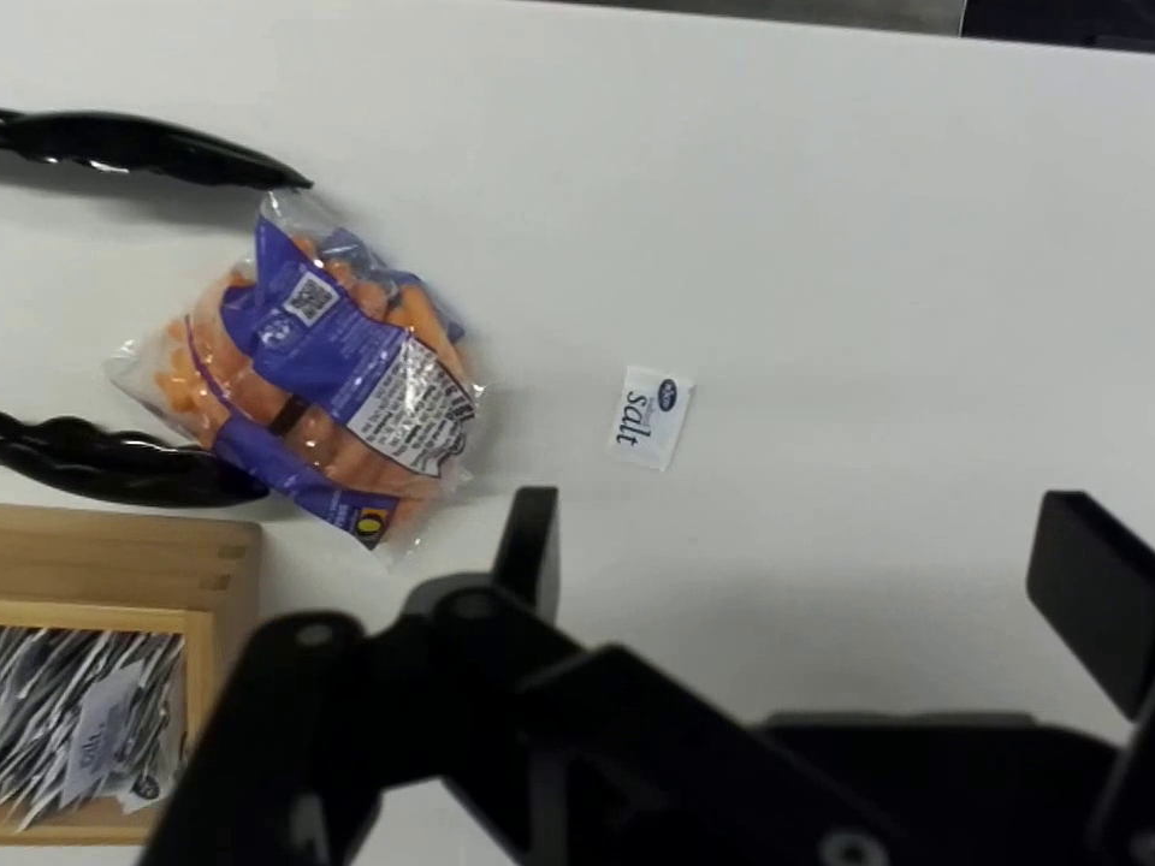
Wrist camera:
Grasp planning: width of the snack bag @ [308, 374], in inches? About 3.8in.
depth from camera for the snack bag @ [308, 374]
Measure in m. Its depth is about 0.265m.
